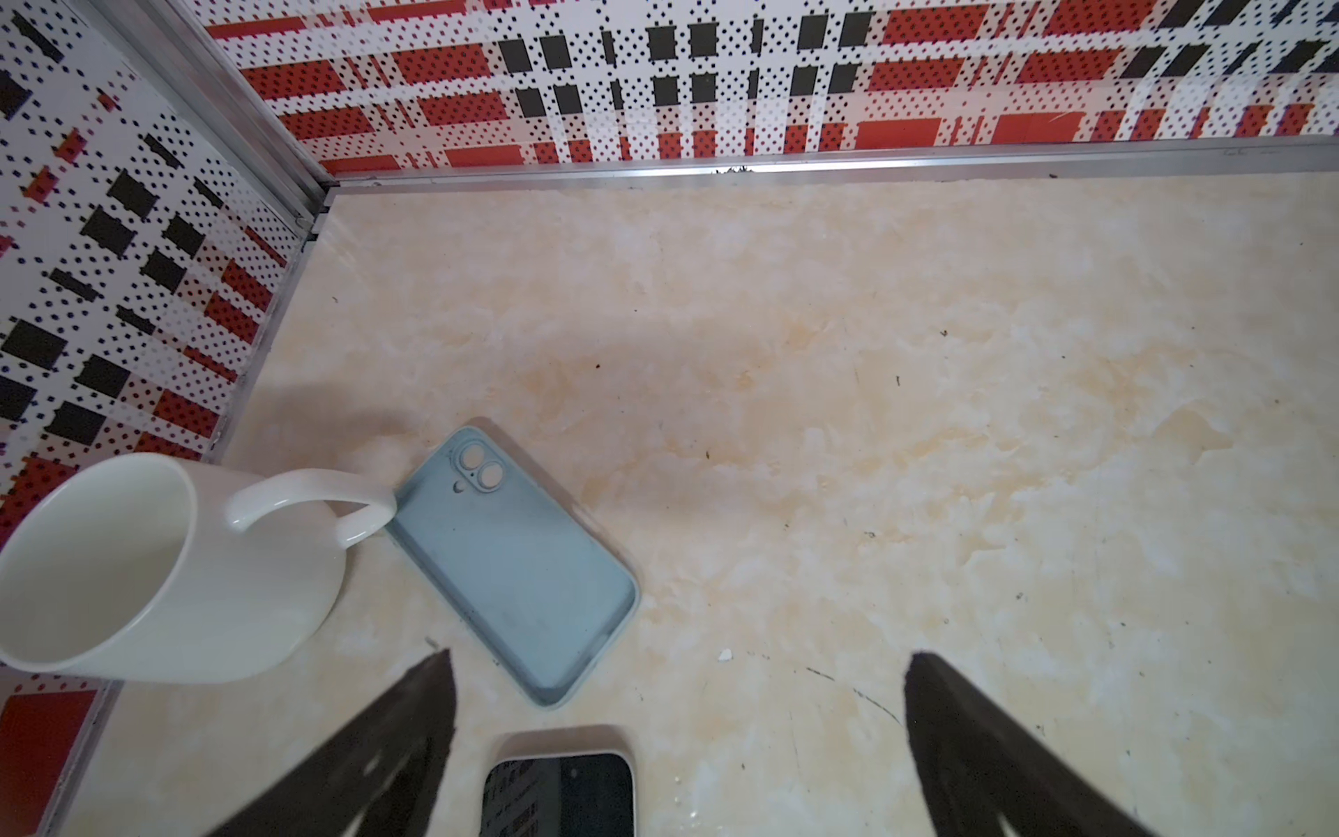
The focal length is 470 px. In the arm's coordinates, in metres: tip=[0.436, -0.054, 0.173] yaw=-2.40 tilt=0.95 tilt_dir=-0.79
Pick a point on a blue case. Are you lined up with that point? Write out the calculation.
Blue case: pixel (532, 582)
Spot straight below the gripper: (695, 681)
Offset right in the picture ≈ -0.088 m
Offset up in the picture ≈ 0.046 m
Picture right, in the arm's axes = (cos(yaw), sin(yaw)) = (cos(-2.40), sin(-2.40)) = (-0.737, -0.675)
Picture up, in the arm's axes = (-sin(yaw), cos(yaw)) = (0.675, -0.737)
Move = offset right × picture right + offset up × picture up = -0.088 × (-0.737, -0.675) + 0.046 × (0.675, -0.737) = (0.096, 0.025) m
Target = tip + move = (0.436, -0.054) + (0.096, 0.025) = (0.532, -0.029) m
Length of the move = √(0.096² + 0.025²) = 0.099 m
Lined up (within 0.02 m)? 0.099 ≥ 0.02, so no
